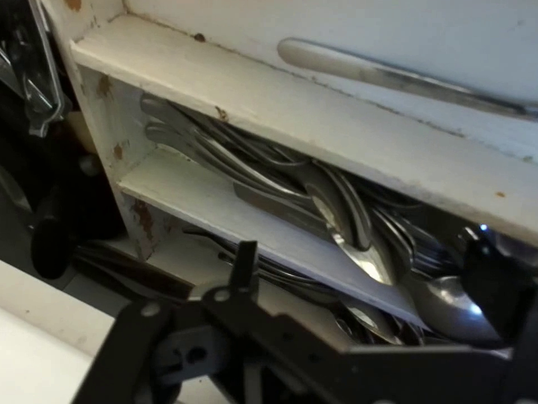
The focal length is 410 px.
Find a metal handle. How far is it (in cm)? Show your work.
Location: (307, 55)
Edges: (277, 47), (525, 109)
Apparent size = √((525 − 277)² + (109 − 47)²) = 256 px
Real size ≈ 9.7 cm
Distance from the camera = focal length × real size / apparent size = 410 × 9.7 / 256 = 15.5 cm
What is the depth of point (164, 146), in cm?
24.8
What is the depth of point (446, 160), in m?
0.16
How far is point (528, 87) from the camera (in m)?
0.14
